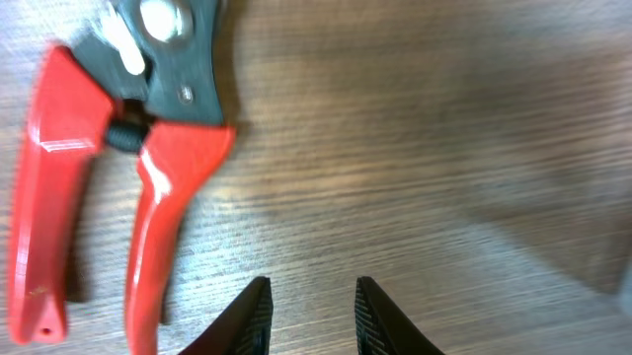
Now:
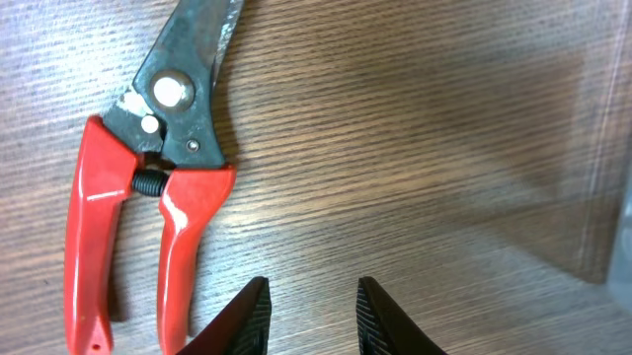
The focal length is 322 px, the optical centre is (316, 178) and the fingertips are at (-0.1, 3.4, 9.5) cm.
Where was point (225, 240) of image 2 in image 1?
[214, 216]
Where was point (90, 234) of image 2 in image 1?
[45, 194]
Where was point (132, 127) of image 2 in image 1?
[110, 63]
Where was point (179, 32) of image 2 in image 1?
out of view
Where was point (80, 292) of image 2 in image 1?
[27, 265]
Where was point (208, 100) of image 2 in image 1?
[210, 38]
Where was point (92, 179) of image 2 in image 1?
[52, 125]
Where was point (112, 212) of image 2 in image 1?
[76, 169]
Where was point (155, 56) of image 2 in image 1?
out of view
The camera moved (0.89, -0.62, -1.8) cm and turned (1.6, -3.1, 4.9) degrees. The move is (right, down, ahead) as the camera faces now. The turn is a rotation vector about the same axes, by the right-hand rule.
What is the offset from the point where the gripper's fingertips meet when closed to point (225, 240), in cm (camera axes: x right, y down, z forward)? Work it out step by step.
Same point in image 1: (214, 216)
Lens distortion: small
Corrected for the turn = (214, 216) rotated by (-1.6, 3.1, -4.9) degrees = (236, 232)
Shift in x = 236 - 225 = 11 px
Pixels from centre = 236 - 316 = -80 px
Depth = (focal length × move right - pixels from centre × move ahead) / shift = (322 × 0.89 - (-80) × (-1.8)) / 11 = (286.58 - 144) / 11 = 142.58 / 11 = 13.0 cm
Right of the camera = (x - centre x) × depth / focal length = (225 - 316) × 13.0 / 322 = -3.7 cm
Down from the camera = (y - centre y) × depth / focal length = (240 - 178) × 13.0 / 322 = 2.5 cm
Offset = (right, down, depth) - fingertips = (-3.7, 2.5, 13.0) - (-0.1, 3.4, 9.5) = (-3.6, -0.9, 3.5) cm
Between the fingers? no
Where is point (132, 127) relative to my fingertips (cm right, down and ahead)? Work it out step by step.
Same point in image 1: (110, 63)
Lens distortion: small
Corrected for the turn = (110, 63) rotated by (-1.6, 3.1, -4.9) degrees = (127, 93)
Shift in y = 93 - 127 = -34 px
Pixels from centre = 93 - 178 = -85 px
Depth = (focal length × move down - pixels from centre × move ahead) / shift = (322 × (-0.62) - (-85) × (-1.8)) / (-34) = (-199.64 - 153) / (-34) = -352.64 / (-34) = 10.4 cm
Right of the camera = (x - centre x) × depth / focal length = (132 - 316) × 10.4 / 322 = -5.9 cm
Down from the camera = (y - centre y) × depth / focal length = (127 - 178) × 10.4 / 322 = -1.6 cm
Offset = (right, down, depth) - fingertips = (-5.9, -1.6, 10.4) - (-0.1, 3.4, 9.5) = (-5.8, -5.0, 0.9) cm
Between the fingers? no
